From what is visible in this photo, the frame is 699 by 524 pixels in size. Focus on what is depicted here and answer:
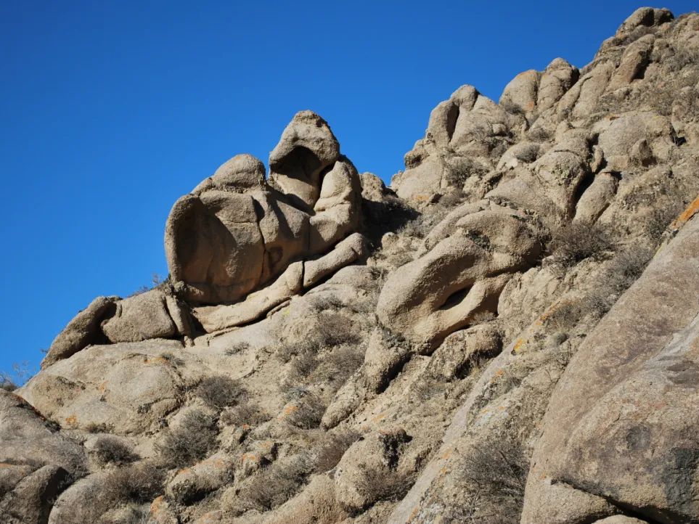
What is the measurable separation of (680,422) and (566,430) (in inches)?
40.8

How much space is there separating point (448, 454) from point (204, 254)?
35.7ft

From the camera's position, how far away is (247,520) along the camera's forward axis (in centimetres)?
954

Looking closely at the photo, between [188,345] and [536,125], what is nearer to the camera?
[188,345]

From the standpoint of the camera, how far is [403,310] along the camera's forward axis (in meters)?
11.3

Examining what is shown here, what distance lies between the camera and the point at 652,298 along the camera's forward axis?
21.0 feet

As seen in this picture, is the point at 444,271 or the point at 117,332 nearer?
the point at 444,271

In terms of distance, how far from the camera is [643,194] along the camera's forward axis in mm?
11639

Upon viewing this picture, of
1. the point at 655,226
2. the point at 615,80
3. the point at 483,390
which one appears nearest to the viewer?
the point at 483,390

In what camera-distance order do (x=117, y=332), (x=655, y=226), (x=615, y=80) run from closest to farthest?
(x=655, y=226), (x=117, y=332), (x=615, y=80)

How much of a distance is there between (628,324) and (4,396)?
12.1 m

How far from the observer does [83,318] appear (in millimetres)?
16254

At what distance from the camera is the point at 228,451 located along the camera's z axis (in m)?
11.9

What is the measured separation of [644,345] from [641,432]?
3.87 ft

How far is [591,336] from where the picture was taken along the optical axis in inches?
256

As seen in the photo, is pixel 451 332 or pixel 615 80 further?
pixel 615 80

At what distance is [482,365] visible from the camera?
395 inches

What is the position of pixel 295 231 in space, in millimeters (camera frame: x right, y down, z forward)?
(-1263, -725, 17742)

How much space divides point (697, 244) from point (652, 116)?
862 centimetres

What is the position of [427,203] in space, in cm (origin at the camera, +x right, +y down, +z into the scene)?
(212, -160, 2071)

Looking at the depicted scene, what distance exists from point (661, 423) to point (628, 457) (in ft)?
1.03

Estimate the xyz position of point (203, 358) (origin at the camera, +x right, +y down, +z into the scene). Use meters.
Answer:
(-3.03, 2.00, 15.66)

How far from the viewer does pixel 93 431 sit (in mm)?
14025
